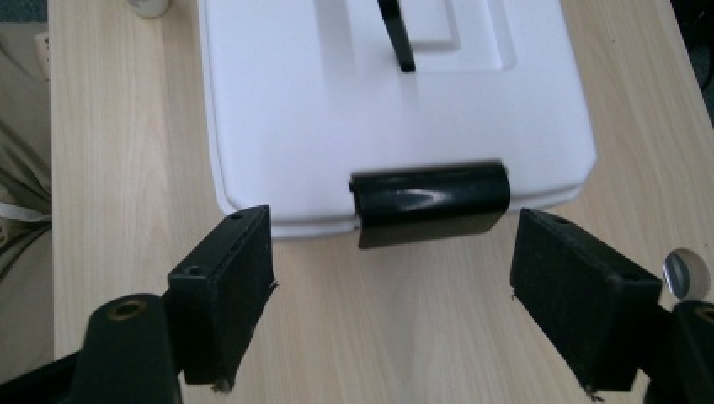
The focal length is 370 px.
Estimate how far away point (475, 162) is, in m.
0.162
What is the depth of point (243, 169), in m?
0.146
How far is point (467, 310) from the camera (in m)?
0.298
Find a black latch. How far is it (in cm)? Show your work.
Pixel: (447, 202)
Edges: (357, 212), (509, 191)
Size in the image = sqrt((509 - 357)**2 + (212 - 191)**2) = 153 px
True size ~ 6.8 cm
Depth = focal length * true size / size in the image = 370 * 6.8 / 153 = 16.4 cm
